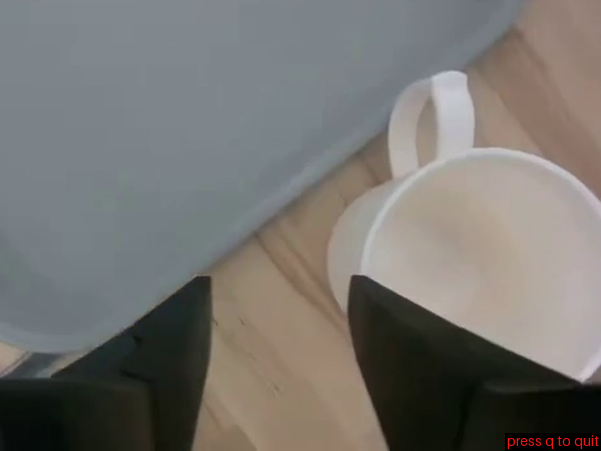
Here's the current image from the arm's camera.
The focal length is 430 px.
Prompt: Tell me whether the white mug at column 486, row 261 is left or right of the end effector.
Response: Right.

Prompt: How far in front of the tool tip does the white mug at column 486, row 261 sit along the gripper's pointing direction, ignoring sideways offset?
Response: Approximately 10.9 cm.

